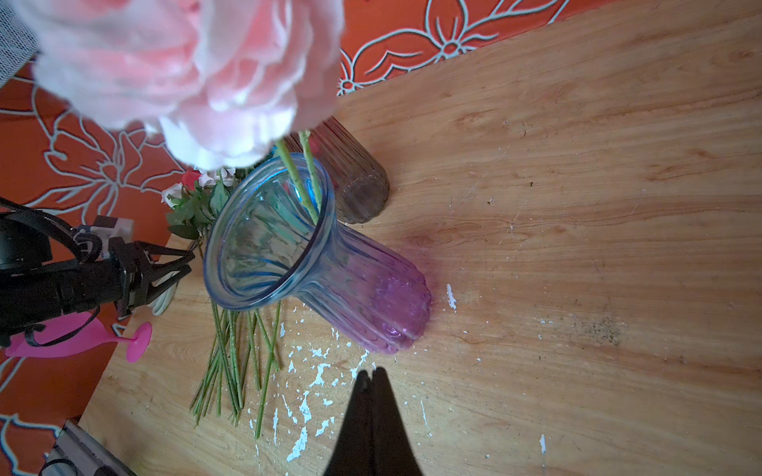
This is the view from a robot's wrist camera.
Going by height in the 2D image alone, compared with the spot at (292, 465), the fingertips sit higher.
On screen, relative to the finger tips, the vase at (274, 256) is higher.
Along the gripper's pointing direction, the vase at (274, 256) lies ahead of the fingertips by 112 mm.
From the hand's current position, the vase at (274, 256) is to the left.
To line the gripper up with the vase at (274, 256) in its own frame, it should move 72 mm left and 21 mm down.
